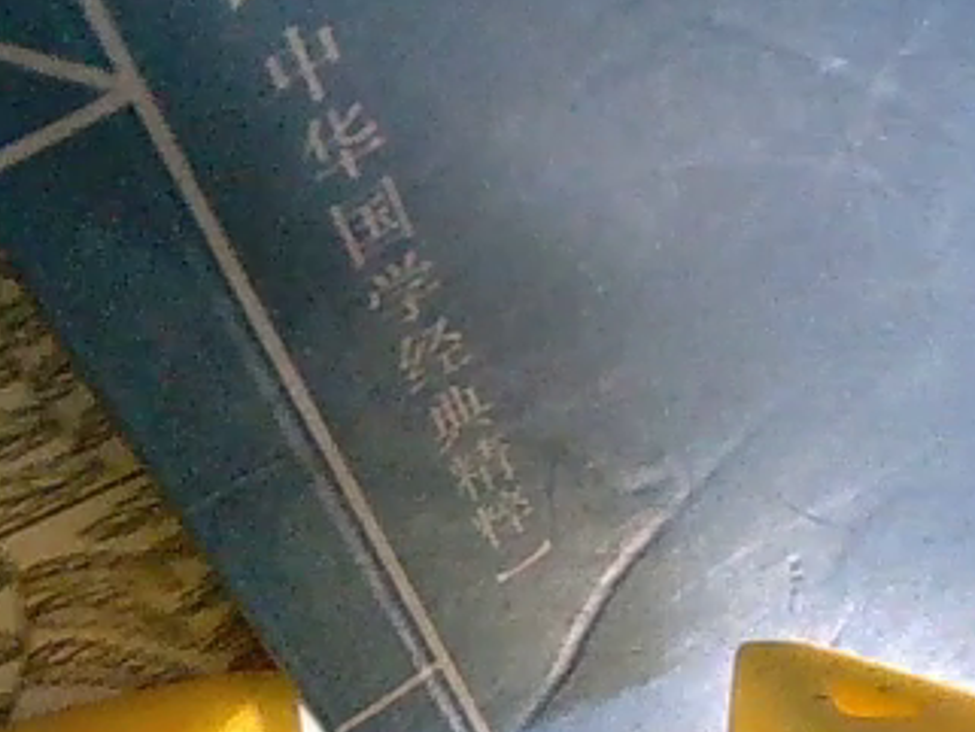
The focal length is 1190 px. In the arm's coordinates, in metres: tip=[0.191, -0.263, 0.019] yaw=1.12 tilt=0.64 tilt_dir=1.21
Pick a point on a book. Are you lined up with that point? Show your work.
Book: at (572, 41)
Where the gripper would land if it went straight down: (507, 695)
Error right in the picture ≈ 0.000 m
Error up in the picture ≈ 0.052 m
Picture right, in the arm's axes = (cos(yaw), sin(yaw)) = (cos(1.12), sin(1.12)) = (0.436, 0.900)
Picture up, in the arm's axes = (-sin(yaw), cos(yaw)) = (-0.900, 0.436)
Move = error right × picture right + error up × picture up = 0.000 × (0.436, 0.900) + 0.052 × (-0.900, 0.436) = (-0.047, 0.023) m
New position = tip + move = (0.191, -0.263) + (-0.047, 0.023) = (0.144, -0.240) m
Length of the move = √((-0.047)² + 0.023²) = 0.052 m
Lined up (within 0.02 m)? 0.052 ≥ 0.02, so no
